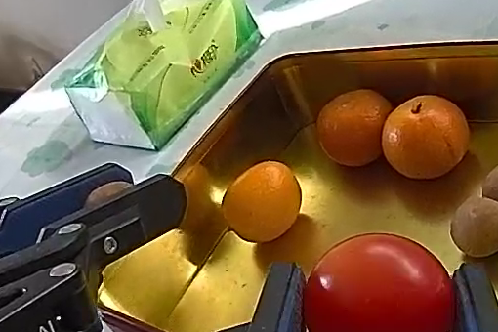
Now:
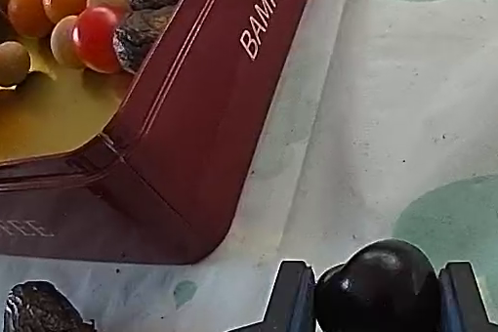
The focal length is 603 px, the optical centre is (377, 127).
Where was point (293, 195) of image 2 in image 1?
out of view
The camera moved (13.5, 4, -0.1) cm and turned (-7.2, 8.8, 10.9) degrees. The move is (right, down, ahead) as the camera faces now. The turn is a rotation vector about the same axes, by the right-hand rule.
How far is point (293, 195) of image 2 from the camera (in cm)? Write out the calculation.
In image 1: out of view, so can't triangulate
Depth by eye ≈ 16.8 cm
